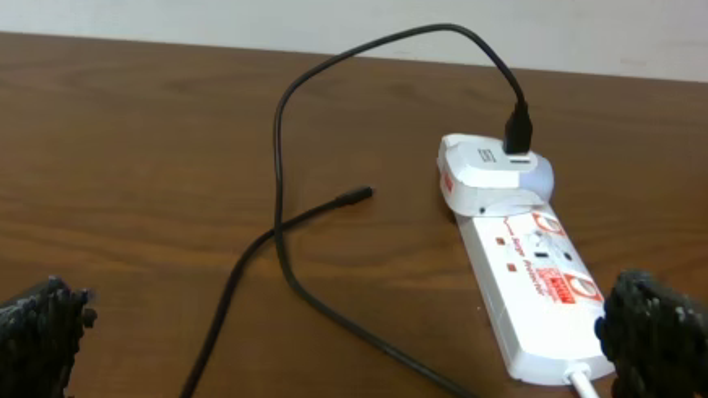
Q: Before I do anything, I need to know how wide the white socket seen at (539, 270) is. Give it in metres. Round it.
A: 0.06m
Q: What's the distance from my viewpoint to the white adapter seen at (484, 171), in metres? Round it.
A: 0.35m
